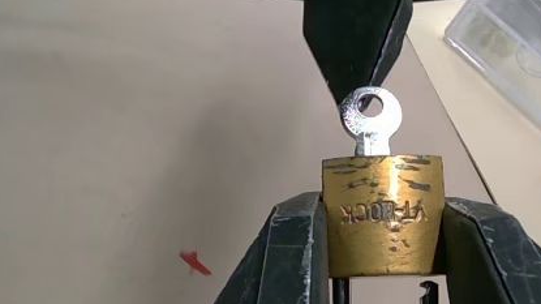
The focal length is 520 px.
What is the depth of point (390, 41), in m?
0.13
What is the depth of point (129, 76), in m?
0.27
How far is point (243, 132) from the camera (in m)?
0.29
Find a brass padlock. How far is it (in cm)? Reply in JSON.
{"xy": [383, 214], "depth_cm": 10.0}
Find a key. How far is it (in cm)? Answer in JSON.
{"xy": [370, 121], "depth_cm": 11.4}
